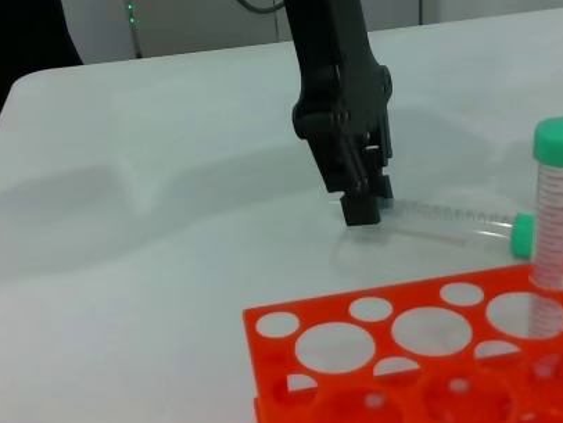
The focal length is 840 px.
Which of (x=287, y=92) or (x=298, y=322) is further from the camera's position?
(x=287, y=92)

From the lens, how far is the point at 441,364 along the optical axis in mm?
291

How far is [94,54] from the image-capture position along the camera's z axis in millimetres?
1727

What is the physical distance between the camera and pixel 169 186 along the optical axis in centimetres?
53.5

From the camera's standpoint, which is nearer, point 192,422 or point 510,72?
point 192,422

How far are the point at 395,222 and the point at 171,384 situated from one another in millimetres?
170

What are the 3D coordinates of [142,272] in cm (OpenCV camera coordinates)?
(-7.5, 3.3, 45.7)

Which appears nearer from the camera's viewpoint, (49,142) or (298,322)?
(298,322)

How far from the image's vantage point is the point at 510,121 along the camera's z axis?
1.922 ft

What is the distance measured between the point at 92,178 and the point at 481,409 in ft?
1.10

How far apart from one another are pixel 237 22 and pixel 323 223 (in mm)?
1207

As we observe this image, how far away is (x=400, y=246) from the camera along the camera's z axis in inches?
18.28

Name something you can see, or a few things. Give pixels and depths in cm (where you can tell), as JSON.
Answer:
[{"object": "rack", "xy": [327, 361]}, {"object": "tube", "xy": [451, 221], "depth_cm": 48.3}]

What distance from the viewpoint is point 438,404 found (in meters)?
0.29

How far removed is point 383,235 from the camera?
474mm

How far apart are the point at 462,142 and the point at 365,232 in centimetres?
12.7

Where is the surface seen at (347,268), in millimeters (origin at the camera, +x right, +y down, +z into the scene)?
(35, 30, 449)

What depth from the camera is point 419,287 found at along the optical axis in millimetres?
326
